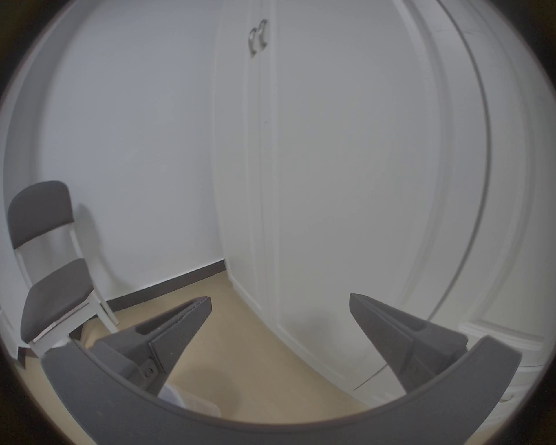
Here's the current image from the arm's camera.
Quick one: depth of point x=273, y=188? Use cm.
The camera is 33.9 centimeters from point x=273, y=188.
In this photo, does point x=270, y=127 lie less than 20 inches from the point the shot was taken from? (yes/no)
yes
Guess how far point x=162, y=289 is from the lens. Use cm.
That's 75.0 centimeters.
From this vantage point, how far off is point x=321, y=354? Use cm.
About 34.4 centimeters.
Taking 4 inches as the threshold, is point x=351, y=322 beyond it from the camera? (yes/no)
yes
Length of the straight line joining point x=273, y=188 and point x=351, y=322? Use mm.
Best guess: 335 millimeters.
